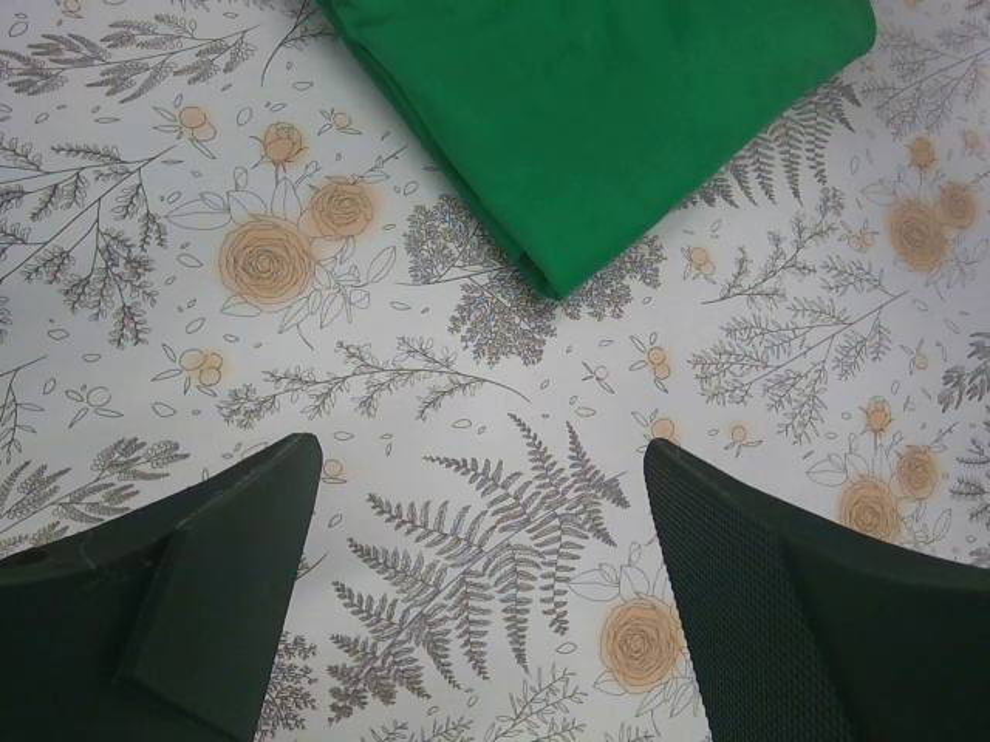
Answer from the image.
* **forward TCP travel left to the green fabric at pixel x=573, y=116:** 186 mm
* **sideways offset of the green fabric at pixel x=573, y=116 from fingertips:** right: 41 mm
